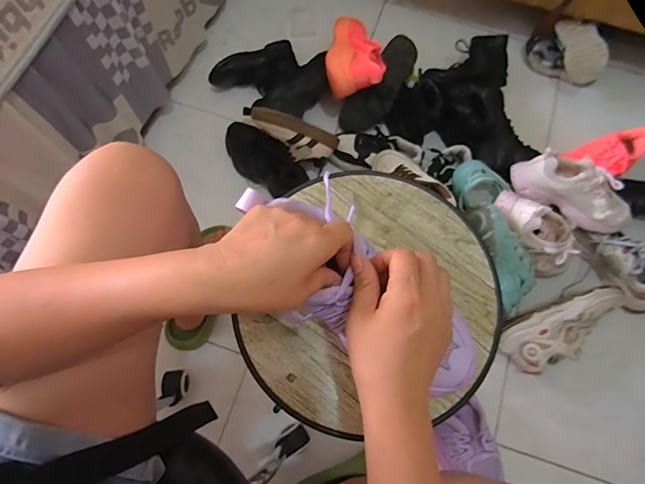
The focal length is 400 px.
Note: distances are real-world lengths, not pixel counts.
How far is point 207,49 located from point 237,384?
76.8cm

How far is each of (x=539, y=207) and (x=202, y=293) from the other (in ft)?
2.106

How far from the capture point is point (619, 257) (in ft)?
2.558

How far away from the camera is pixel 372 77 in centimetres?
80.6

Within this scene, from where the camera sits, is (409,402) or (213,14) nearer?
(409,402)

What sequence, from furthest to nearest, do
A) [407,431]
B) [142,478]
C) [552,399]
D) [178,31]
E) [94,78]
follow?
[178,31], [552,399], [94,78], [142,478], [407,431]

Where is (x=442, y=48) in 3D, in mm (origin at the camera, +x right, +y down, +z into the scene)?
(295, -474, 978)

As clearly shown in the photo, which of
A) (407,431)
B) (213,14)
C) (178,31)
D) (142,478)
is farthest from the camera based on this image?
(213,14)

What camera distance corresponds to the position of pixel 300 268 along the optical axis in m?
0.285

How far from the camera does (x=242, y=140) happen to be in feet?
2.792

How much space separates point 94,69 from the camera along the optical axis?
26.48 inches

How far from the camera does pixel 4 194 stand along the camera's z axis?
0.602 metres

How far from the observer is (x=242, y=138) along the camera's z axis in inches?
33.64

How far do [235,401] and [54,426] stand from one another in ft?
1.435

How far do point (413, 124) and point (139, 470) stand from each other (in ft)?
2.458

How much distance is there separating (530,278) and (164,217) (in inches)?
26.05

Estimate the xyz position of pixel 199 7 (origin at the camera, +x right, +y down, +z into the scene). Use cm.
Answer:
(-27.4, -52.3, 88.8)

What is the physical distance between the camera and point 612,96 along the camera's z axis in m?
0.976

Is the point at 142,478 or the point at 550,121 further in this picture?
the point at 550,121

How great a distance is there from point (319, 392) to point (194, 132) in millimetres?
697

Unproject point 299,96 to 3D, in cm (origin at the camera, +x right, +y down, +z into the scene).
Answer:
(-5.0, -31.8, 87.1)

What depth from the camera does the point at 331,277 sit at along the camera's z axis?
0.326 meters
